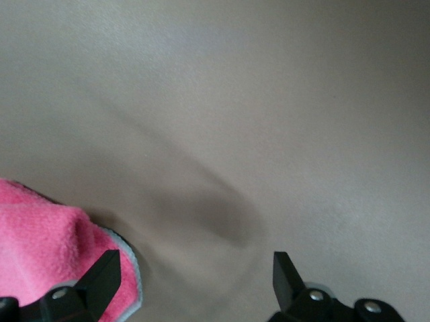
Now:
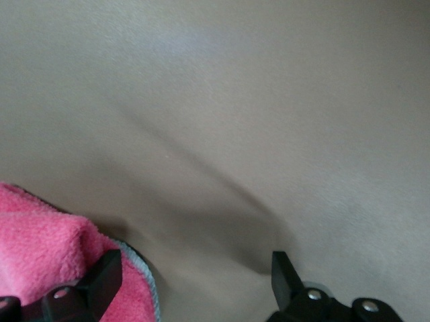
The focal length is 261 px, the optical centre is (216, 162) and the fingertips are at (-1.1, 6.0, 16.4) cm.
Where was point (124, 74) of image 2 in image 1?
[117, 73]
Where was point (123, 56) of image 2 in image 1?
[117, 55]
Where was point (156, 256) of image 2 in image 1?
[140, 240]
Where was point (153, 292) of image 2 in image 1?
[136, 270]
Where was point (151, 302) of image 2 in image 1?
[134, 279]
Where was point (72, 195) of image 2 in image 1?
[65, 189]
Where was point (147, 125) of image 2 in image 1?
[135, 122]
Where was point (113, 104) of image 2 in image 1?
[105, 104]
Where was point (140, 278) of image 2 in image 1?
[124, 259]
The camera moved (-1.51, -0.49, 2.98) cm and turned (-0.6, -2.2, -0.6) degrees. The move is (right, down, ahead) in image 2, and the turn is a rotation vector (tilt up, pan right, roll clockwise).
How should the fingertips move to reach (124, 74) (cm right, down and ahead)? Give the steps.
Same point in image 1: (117, 73)
Lens distortion: small
Without the rotation = (117, 73) rotated by (0.6, 2.2, 0.6) degrees = (129, 70)
Disparity in x = 129 − 124 = 5 px, too small to triangulate
Estimated depth ≈ 14.5 cm
Right of the camera = (x − centre x) × depth ÷ focal length = (124 − 216) × 14.5 ÷ 261 = -5.1 cm
Down from the camera = (y − centre y) × depth ÷ focal length = (74 − 162) × 14.5 ÷ 261 = -4.9 cm
From the fingertips = (right, down, depth) − fingertips = (-5.1, -4.9, 14.5) − (-1.1, 6.0, 16.4) = (-4.0, -10.9, -1.9) cm
Is that point where the fingertips would close? no
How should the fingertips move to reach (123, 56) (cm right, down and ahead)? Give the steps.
Same point in image 1: (117, 55)
Lens distortion: too large to triangulate
Estimated depth ≈ 14.4 cm
Right of the camera = (x − centre x) × depth ÷ focal length = (123 − 216) × 14.4 ÷ 261 = -5.1 cm
Down from the camera = (y − centre y) × depth ÷ focal length = (56 − 162) × 14.4 ÷ 261 = -5.8 cm
From the fingertips = (right, down, depth) − fingertips = (-5.1, -5.8, 14.4) − (-1.1, 6.0, 16.4) = (-4.0, -11.8, -2.0) cm
Is that point where the fingertips would close? no
